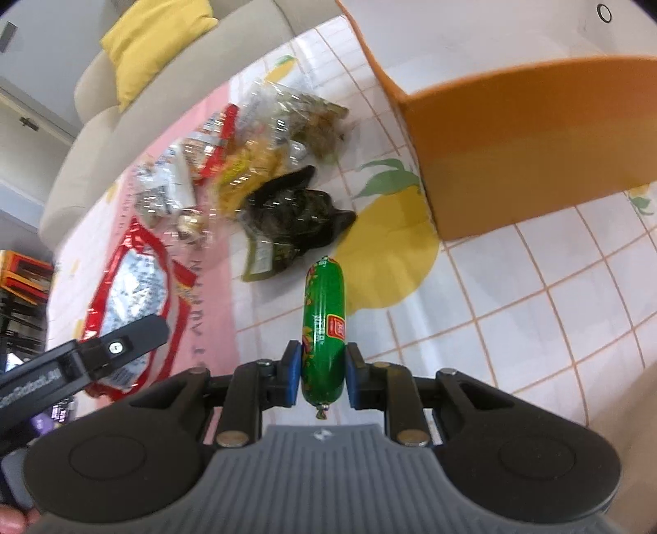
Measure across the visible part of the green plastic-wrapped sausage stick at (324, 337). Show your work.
True size ≈ 2.0 cm
Endpoints: (302, 337), (345, 338)
Size in the image = √((345 − 302)² + (338 − 337)²) = 43 px
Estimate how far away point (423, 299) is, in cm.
18.8
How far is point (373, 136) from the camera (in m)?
0.251
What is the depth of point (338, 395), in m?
0.130
